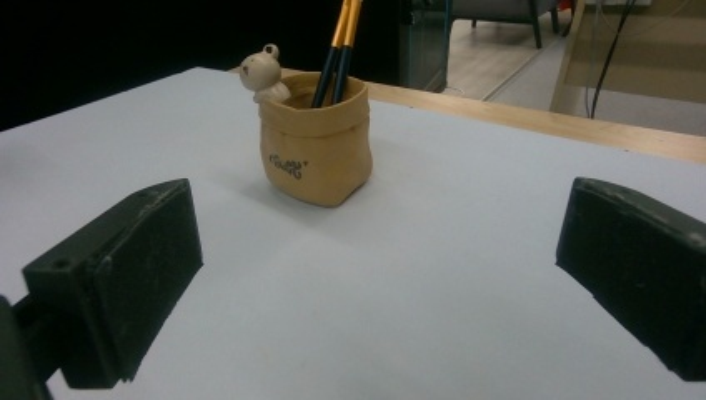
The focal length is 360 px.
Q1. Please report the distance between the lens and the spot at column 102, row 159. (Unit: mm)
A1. 360 millimeters

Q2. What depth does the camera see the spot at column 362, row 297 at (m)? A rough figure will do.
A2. 0.20 meters

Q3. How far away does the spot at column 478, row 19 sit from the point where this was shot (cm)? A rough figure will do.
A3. 296 centimeters

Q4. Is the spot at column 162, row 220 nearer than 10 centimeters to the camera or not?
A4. Yep

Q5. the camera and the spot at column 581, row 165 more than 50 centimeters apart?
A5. Nope

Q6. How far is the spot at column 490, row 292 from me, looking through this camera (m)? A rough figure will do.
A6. 0.19 meters

